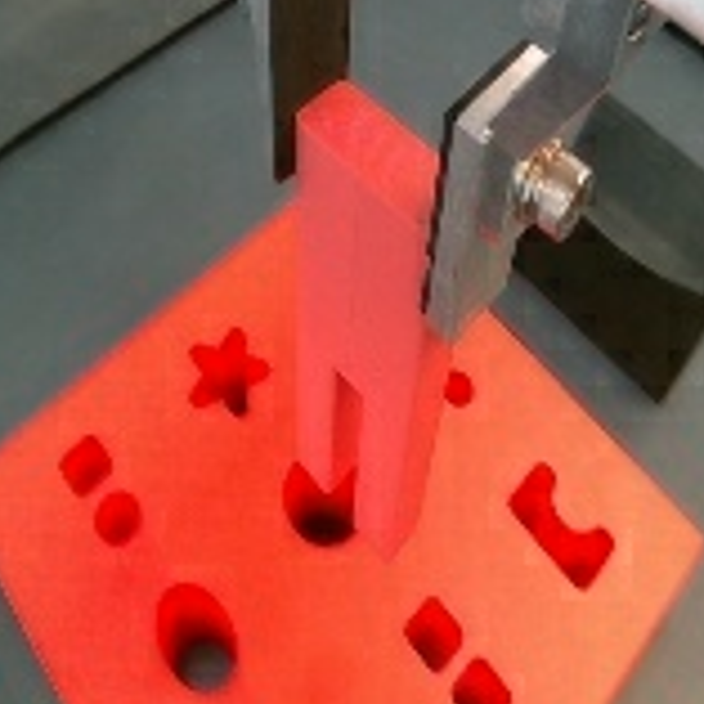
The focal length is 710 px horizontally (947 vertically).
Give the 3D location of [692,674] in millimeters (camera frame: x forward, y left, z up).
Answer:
(327, -158, -112)

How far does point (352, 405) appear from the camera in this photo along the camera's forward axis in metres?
0.20

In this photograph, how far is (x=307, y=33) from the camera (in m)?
0.14

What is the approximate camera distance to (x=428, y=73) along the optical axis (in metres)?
0.51

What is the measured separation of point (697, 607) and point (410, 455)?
23.4 cm

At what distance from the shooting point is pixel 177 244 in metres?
0.42

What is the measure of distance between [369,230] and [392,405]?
37 mm

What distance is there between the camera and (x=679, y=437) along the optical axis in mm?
384

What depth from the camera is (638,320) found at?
376 mm

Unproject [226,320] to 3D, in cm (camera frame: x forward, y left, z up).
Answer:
(33.8, 6.1, 1.1)

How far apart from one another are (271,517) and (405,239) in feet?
0.57

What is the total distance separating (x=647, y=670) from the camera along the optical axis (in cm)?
32.6

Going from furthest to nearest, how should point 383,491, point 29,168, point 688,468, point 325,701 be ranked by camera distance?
point 29,168 > point 688,468 > point 325,701 > point 383,491

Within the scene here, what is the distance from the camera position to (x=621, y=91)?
512 mm

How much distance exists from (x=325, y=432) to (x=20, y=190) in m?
0.32

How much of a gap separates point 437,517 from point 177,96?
0.988ft

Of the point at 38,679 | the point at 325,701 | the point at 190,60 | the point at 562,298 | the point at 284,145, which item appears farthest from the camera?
the point at 190,60

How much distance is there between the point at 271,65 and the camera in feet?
0.45

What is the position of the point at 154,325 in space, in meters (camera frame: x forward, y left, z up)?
(0.334, 0.094, 0.010)

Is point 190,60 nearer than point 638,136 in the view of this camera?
No

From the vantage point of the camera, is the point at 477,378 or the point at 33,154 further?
the point at 33,154

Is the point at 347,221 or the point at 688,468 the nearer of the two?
the point at 347,221

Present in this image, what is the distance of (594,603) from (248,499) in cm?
14.6
